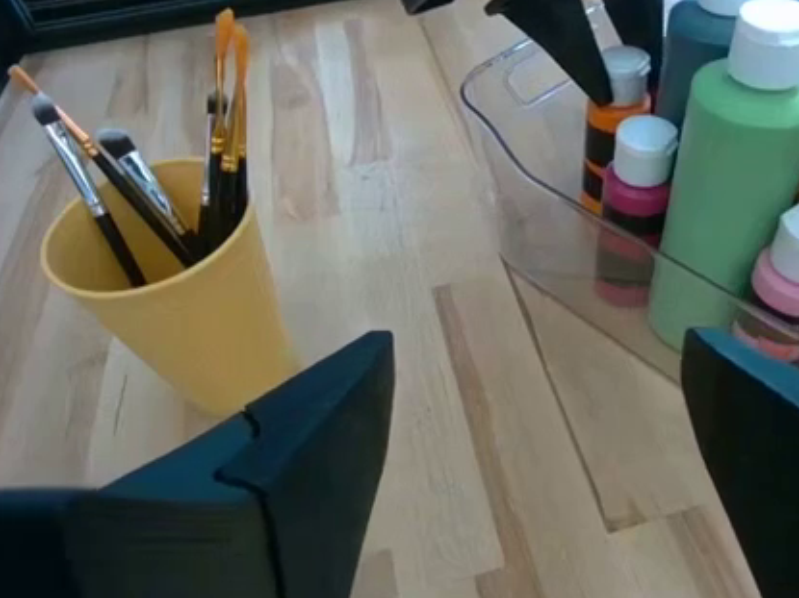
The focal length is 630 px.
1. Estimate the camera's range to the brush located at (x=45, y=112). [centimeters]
24.4 cm
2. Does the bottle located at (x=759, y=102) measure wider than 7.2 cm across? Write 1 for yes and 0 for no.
0
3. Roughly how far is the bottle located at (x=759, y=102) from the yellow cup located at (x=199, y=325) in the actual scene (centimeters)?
22.6 cm
